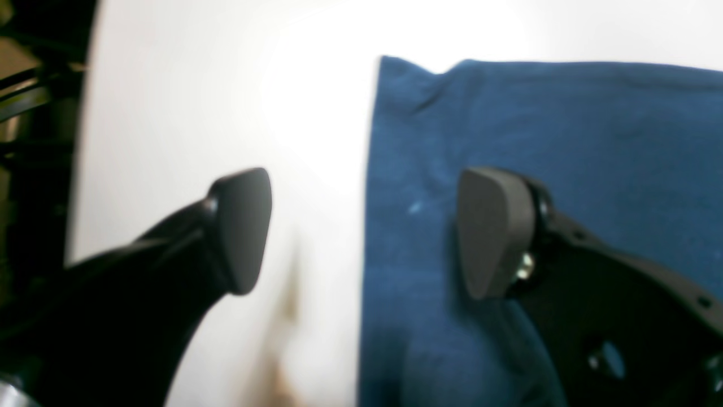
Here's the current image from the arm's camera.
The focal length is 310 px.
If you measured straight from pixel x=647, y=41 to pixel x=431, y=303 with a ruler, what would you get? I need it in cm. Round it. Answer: 18 cm
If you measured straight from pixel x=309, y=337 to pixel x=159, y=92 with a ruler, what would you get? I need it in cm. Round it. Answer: 20 cm
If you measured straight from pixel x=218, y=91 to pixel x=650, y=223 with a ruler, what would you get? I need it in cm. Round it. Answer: 26 cm
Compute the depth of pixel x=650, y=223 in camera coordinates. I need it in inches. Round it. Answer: 6 in
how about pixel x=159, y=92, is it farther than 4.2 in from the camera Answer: Yes
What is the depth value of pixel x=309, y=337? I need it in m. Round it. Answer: 0.18 m
